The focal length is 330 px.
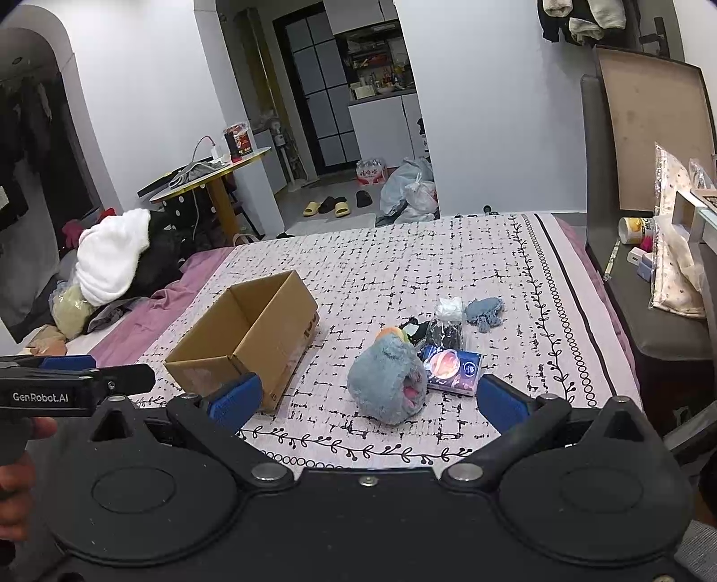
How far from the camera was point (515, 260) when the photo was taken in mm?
580

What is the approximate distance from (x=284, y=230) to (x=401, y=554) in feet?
7.887

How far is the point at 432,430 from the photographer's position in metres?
0.349

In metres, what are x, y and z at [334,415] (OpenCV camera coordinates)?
(-0.041, 0.146, 0.389)

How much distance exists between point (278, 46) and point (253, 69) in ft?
1.192

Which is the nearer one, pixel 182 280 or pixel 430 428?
pixel 430 428

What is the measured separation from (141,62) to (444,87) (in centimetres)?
176.4

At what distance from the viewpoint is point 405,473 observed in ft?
0.188

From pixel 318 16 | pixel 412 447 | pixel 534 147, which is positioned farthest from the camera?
pixel 318 16

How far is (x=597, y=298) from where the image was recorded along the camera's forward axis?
42.3 centimetres

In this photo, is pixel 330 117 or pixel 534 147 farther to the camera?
pixel 330 117

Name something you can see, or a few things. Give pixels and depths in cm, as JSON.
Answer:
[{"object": "blue plush toy", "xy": [387, 381], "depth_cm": 34.4}, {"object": "tissue pack", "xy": [452, 367], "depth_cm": 38.6}, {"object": "blue-grey cloth", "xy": [485, 312], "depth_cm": 47.5}]

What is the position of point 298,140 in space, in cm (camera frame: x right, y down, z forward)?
(-75.2, -168.0, 330.5)

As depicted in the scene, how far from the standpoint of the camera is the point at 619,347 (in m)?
0.339

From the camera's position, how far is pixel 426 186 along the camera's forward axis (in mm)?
1720

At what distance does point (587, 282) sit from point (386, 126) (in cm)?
258.2

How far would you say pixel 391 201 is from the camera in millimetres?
1924

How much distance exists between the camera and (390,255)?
0.718 m
